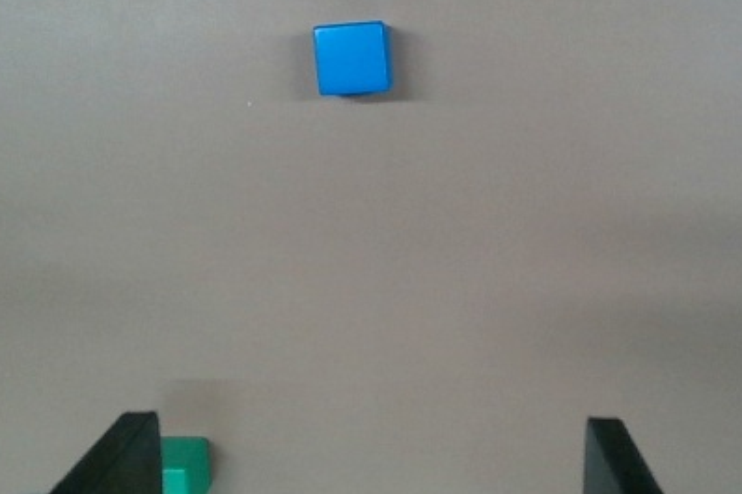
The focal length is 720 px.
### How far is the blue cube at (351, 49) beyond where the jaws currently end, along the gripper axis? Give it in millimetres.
361

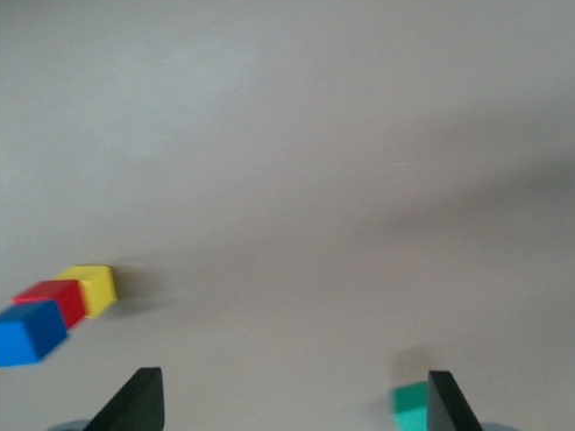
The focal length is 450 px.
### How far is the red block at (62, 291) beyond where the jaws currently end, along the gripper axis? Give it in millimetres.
322

